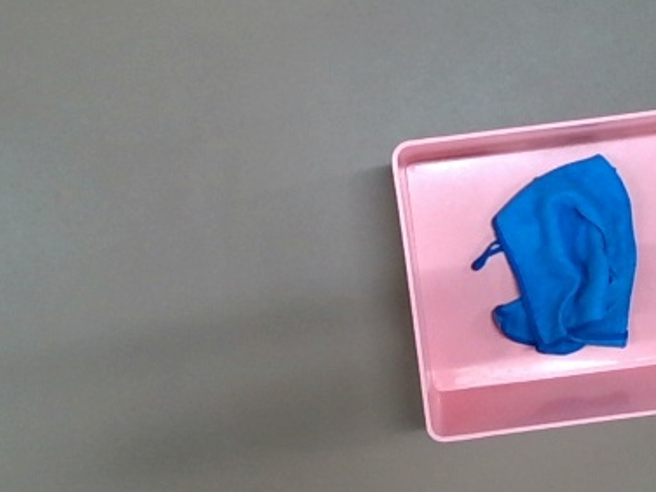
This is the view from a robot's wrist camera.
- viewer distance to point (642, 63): 57.9 cm
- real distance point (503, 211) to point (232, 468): 35.4 cm
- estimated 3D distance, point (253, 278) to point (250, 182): 8.7 cm
